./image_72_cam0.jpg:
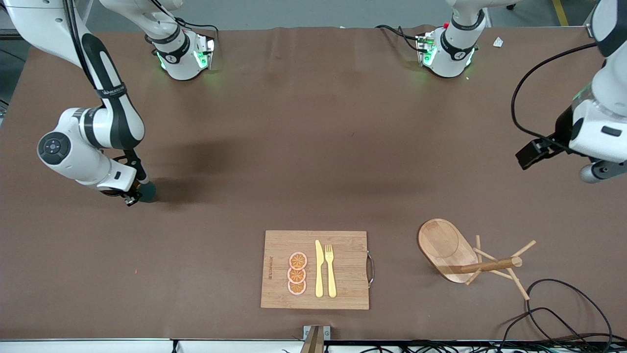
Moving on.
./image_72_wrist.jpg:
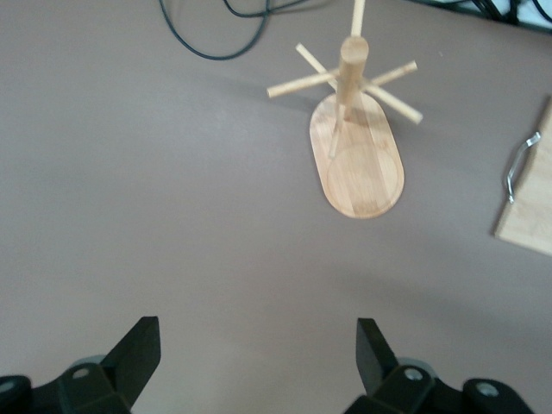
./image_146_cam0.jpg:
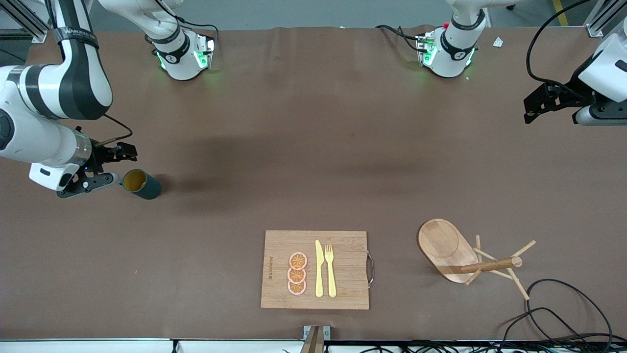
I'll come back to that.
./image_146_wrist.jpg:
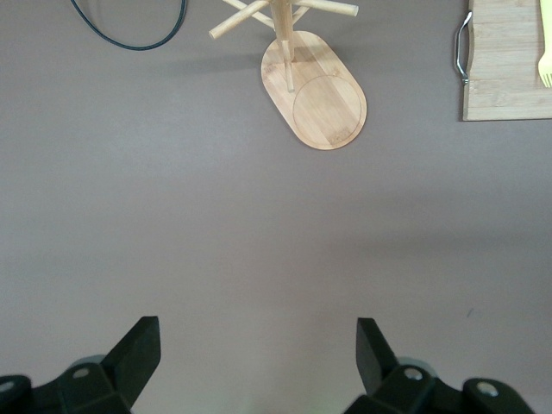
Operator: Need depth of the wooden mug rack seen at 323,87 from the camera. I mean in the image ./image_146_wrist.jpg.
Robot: Approx. 0.583 m.
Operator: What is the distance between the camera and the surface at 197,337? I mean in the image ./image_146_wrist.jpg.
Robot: Approx. 0.675 m.
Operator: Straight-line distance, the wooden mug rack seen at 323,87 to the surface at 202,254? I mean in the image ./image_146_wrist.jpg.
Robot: Approx. 0.381 m.
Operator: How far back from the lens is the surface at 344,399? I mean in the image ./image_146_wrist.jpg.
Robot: Approx. 0.677 m.
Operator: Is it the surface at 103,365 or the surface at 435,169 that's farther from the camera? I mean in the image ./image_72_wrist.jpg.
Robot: The surface at 435,169.
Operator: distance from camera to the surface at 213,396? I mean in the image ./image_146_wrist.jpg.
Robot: Approx. 0.692 m.
